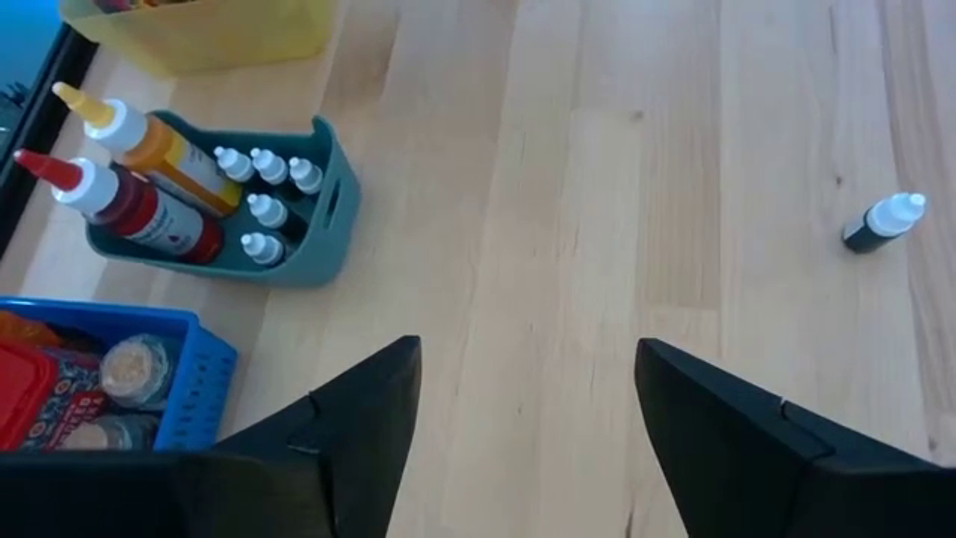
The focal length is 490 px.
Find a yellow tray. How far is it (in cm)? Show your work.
Position in the image: (203, 35)
Endpoints: (87, 38), (327, 38)
Span in pixels = 327 - 87 = 240 px
True span ≈ 17.9 cm
Depth = focal length * true span / span in pixels = 490 * 17.9 / 240 = 36.5 cm
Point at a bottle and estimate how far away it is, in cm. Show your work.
Position in the image: (121, 202)
Endpoints: (106, 228), (130, 173)
Span in pixels = sqrt((130 - 106)^2 + (228 - 173)^2) = 60 px
True span ≈ 3.4 cm
Depth = focal length * true span / span in pixels = 490 * 3.4 / 60 = 27.8 cm
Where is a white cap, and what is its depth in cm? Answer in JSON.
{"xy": [263, 247], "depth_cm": 28.8}
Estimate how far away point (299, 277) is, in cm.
28.3
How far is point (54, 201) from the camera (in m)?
0.385
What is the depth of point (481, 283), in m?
0.299
